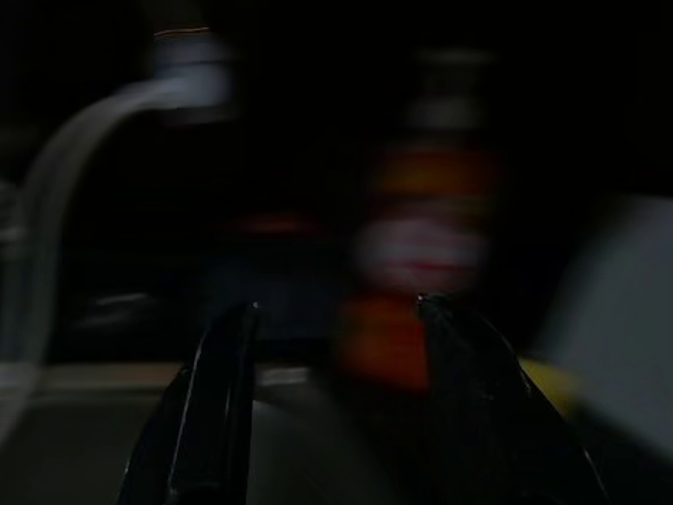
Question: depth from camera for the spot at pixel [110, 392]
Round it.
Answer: The camera is 43 centimeters from the spot at pixel [110, 392].

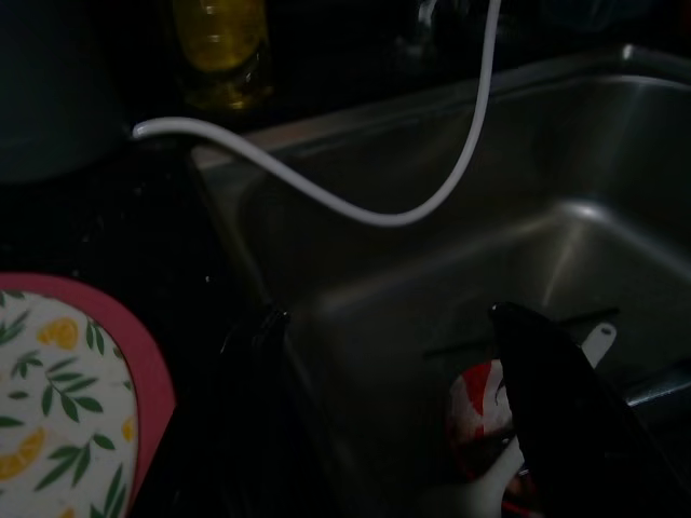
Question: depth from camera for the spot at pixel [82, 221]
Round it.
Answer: The camera is 26 centimeters from the spot at pixel [82, 221].

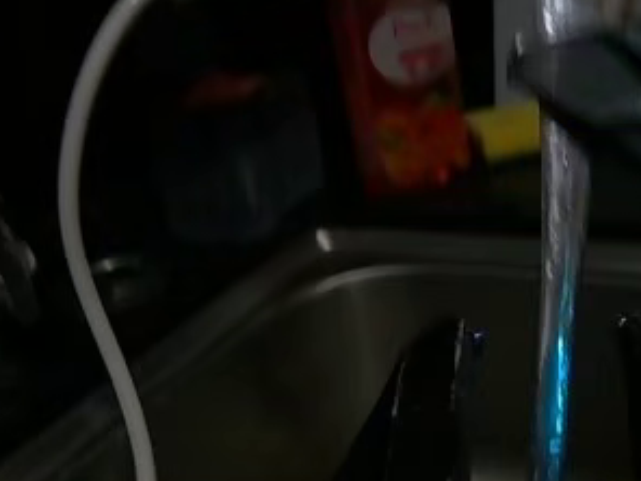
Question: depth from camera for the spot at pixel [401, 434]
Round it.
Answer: The camera is 9 centimeters from the spot at pixel [401, 434].

